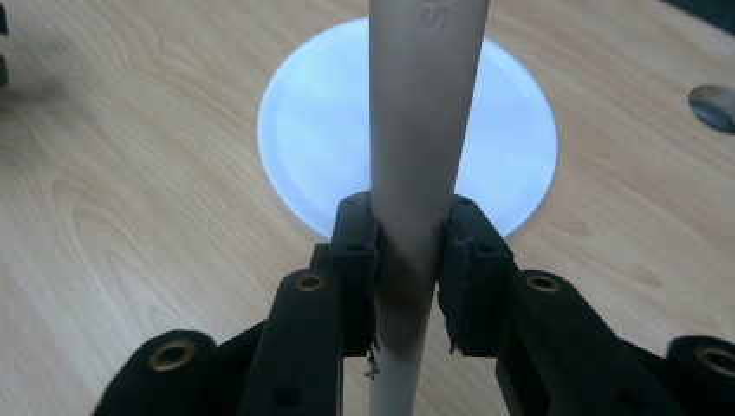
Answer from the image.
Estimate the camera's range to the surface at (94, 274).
Depth: 226 mm.
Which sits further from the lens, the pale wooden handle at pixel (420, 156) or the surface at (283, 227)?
The surface at (283, 227) is the more distant one.
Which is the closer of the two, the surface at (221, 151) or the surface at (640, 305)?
It's the surface at (640, 305).
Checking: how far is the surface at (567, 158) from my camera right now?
Around 269 mm.
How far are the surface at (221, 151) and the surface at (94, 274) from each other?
About 109 mm, straight-line.
